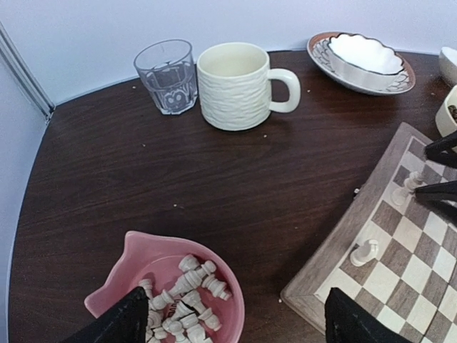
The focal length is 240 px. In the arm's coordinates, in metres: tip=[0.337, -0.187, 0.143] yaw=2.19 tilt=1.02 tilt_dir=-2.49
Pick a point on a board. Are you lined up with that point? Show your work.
Board: at (407, 286)
Where the gripper would land if lowered straight down: (243, 311)
Error right in the image: about 0.158 m
Error up in the image: about 0.004 m
Image right, in the arm's axes = (cos(yaw), sin(yaw)) = (cos(2.19), sin(2.19)) = (-0.580, 0.814)
Image up, in the arm's axes = (-sin(yaw), cos(yaw)) = (-0.814, -0.580)
Move = error right * image right + error up * image up = 0.158 * (-0.580, 0.814) + 0.004 * (-0.814, -0.580) = (-0.095, 0.126) m
New position = tip + move = (0.337, -0.187) + (-0.095, 0.126) = (0.242, -0.061) m
Distance to move = sqrt((-0.095)^2 + 0.126^2) = 0.158 m
Lined up (within 0.02 m)? 0.158 >= 0.02, so no
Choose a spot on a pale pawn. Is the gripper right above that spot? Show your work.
Pale pawn: at (216, 286)
Where the gripper would land if lowered straight down: (243, 311)
Error right in the image: about -0.023 m
Error up in the image: about 0.023 m
Image right, in the arm's axes = (cos(yaw), sin(yaw)) = (cos(2.19), sin(2.19)) = (-0.580, 0.814)
Image up, in the arm's axes = (-sin(yaw), cos(yaw)) = (-0.814, -0.580)
Move = error right * image right + error up * image up = -0.023 * (-0.580, 0.814) + 0.023 * (-0.814, -0.580) = (-0.005, -0.032) m
New position = tip + move = (0.337, -0.187) + (-0.005, -0.032) = (0.332, -0.219) m
Distance to move = sqrt((-0.005)^2 + (-0.032)^2) = 0.032 m
Lined up (within 0.02 m)? 0.032 >= 0.02, so no
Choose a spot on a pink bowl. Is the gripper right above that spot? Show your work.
Pink bowl: at (151, 256)
Where the gripper would land if lowered straight down: (243, 311)
Error right in the image: about -0.089 m
Error up in the image: about 0.049 m
Image right, in the arm's axes = (cos(yaw), sin(yaw)) = (cos(2.19), sin(2.19)) = (-0.580, 0.814)
Image up, in the arm's axes = (-sin(yaw), cos(yaw)) = (-0.814, -0.580)
Move = error right * image right + error up * image up = -0.089 * (-0.580, 0.814) + 0.049 * (-0.814, -0.580) = (0.012, -0.101) m
New position = tip + move = (0.337, -0.187) + (0.012, -0.101) = (0.349, -0.288) m
Distance to move = sqrt(0.012^2 + (-0.101)^2) = 0.102 m
Lined up (within 0.02 m)? 0.102 >= 0.02, so no
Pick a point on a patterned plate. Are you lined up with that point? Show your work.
Patterned plate: at (318, 44)
Where the gripper would land if lowered straight down: (243, 311)
Error right in the image: about 0.148 m
Error up in the image: about 0.416 m
Image right, in the arm's axes = (cos(yaw), sin(yaw)) = (cos(2.19), sin(2.19)) = (-0.580, 0.814)
Image up, in the arm's axes = (-sin(yaw), cos(yaw)) = (-0.814, -0.580)
Move = error right * image right + error up * image up = 0.148 * (-0.580, 0.814) + 0.416 * (-0.814, -0.580) = (-0.424, -0.121) m
New position = tip + move = (0.337, -0.187) + (-0.424, -0.121) = (-0.087, -0.308) m
Distance to move = sqrt((-0.424)^2 + (-0.121)^2) = 0.441 m
Lined up (within 0.02 m)? 0.441 >= 0.02, so no
